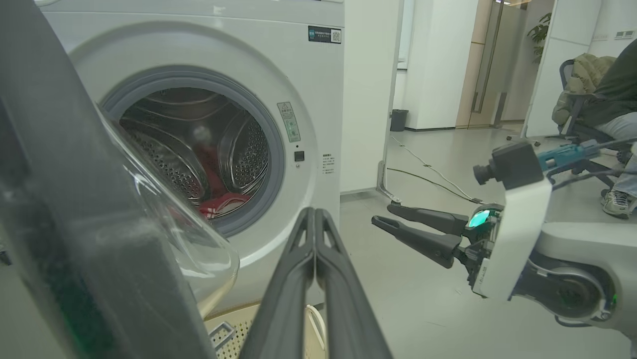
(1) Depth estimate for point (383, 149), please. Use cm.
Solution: 125.8cm.
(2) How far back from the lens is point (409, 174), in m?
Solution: 1.739m.
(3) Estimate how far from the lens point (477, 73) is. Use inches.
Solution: 116.6in.
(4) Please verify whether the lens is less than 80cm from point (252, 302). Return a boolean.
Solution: True
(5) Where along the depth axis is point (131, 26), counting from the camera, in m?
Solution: 0.321m.
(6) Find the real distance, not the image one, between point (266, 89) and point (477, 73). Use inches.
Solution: 139.5in.
